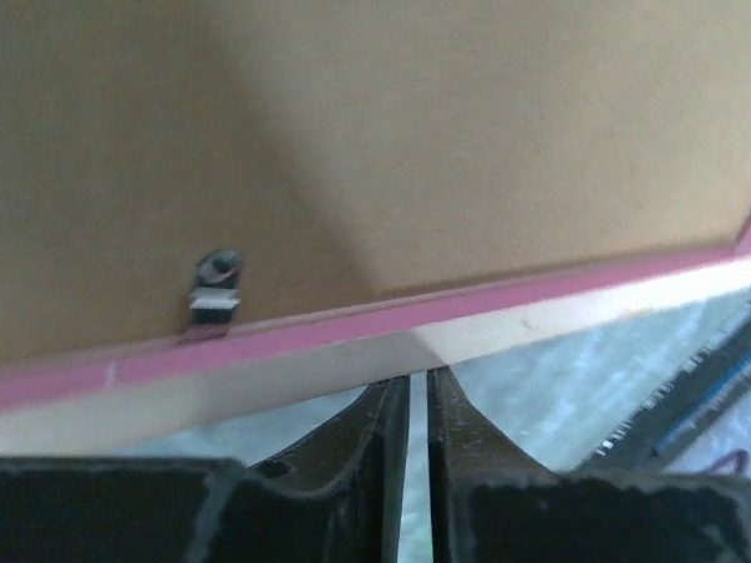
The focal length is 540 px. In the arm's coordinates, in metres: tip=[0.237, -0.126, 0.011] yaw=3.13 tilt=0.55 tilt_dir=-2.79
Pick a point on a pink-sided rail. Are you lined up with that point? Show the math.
Pink-sided rail: at (24, 385)
Spot straight below the gripper: (405, 349)
Offset right in the image ≈ -0.080 m
Offset up in the image ≈ 0.034 m, after correcting for the viewing angle (in raw pixels, the point is below the landing spot)
Image right, in the arm's axes = (cos(yaw), sin(yaw)) = (cos(3.13), sin(3.13)) = (-1.000, 0.012)
Image up, in the arm's axes = (-sin(yaw), cos(yaw)) = (-0.012, -1.000)
Move = offset right × image right + offset up × image up = -0.080 × (-1.000, 0.012) + 0.034 × (-0.012, -1.000) = (0.080, -0.035) m
New position = tip + move = (0.237, -0.126) + (0.080, -0.035) = (0.317, -0.161) m
Distance to move = √(0.080² + (-0.035)²) = 0.087 m
Lined up (within 0.02 m)? 0.087 ≥ 0.02, so no
